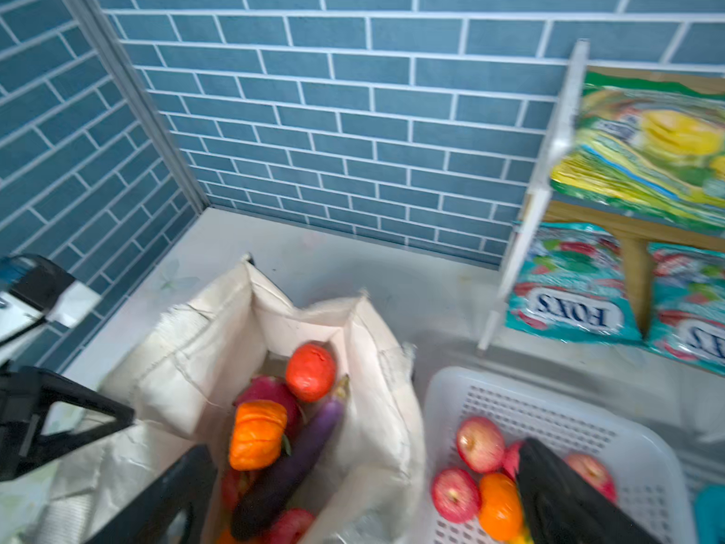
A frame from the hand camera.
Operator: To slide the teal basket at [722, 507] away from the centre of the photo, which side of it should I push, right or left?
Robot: left
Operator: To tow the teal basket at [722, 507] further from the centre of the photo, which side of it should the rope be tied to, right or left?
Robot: right
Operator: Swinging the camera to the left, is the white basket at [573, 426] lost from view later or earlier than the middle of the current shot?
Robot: earlier
